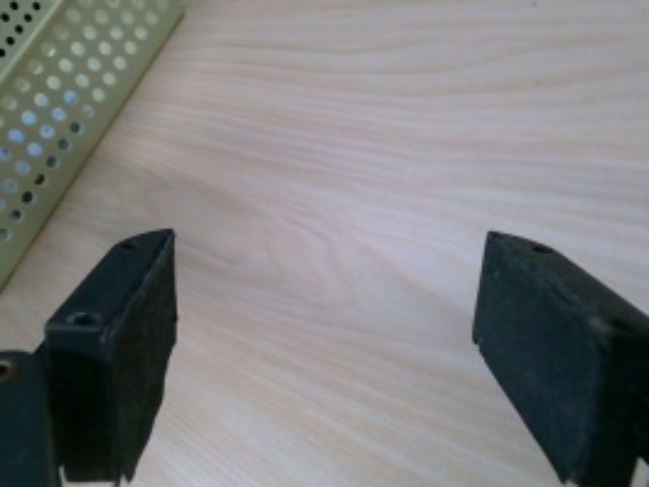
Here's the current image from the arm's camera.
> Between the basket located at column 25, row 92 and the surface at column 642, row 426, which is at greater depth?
The basket located at column 25, row 92.
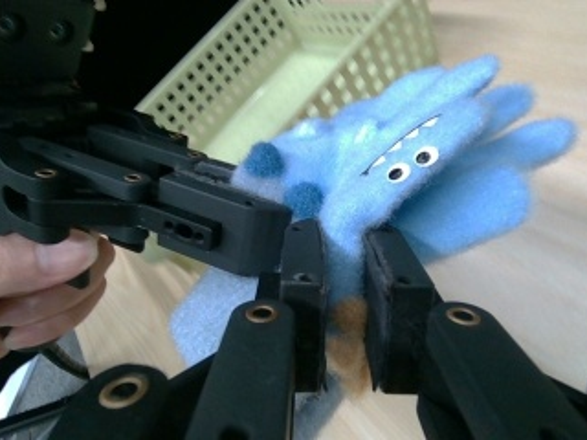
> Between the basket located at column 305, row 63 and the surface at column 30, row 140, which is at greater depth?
The basket located at column 305, row 63.
